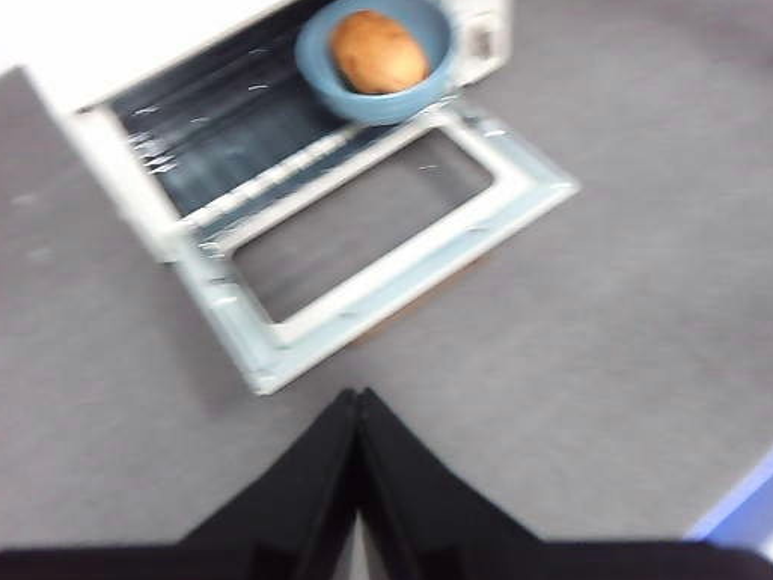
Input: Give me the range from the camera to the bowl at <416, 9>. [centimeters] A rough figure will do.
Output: 54 cm
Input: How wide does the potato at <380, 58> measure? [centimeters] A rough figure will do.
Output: 6 cm
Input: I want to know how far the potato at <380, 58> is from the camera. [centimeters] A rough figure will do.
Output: 53 cm
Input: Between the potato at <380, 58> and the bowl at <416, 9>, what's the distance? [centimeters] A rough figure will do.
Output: 5 cm
